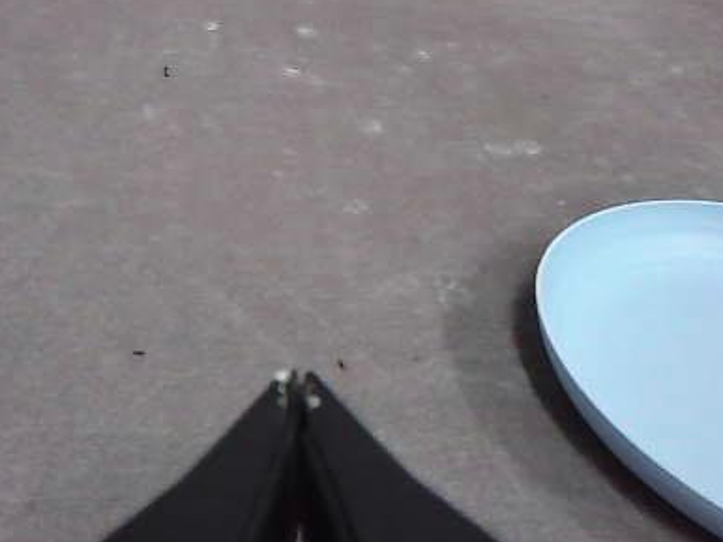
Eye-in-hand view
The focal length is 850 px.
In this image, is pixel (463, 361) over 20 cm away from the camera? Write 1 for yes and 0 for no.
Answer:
1
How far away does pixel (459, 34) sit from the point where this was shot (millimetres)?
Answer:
I'd estimate 618 mm.
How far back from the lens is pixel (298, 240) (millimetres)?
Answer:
Depth: 373 mm.
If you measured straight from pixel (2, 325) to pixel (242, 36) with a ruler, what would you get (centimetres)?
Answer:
Straight line: 31.8 cm.
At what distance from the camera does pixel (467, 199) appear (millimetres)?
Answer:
The camera is 424 mm from pixel (467, 199).
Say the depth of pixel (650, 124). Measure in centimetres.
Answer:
Roughly 53.2 cm.
